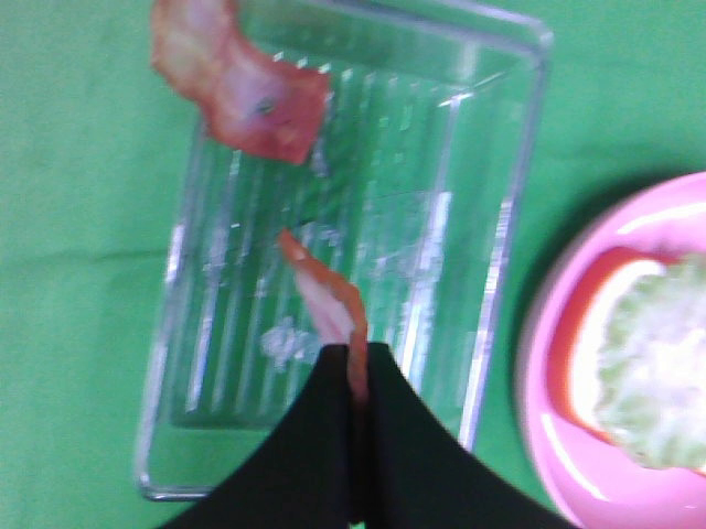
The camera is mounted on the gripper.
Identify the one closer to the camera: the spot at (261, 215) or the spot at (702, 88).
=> The spot at (261, 215)
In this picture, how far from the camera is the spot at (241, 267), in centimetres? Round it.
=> 25 cm
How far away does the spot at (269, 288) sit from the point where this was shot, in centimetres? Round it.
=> 25 cm
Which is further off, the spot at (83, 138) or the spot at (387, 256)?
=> The spot at (387, 256)
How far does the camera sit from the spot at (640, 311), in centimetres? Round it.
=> 27 cm
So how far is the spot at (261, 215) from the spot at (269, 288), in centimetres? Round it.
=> 3 cm
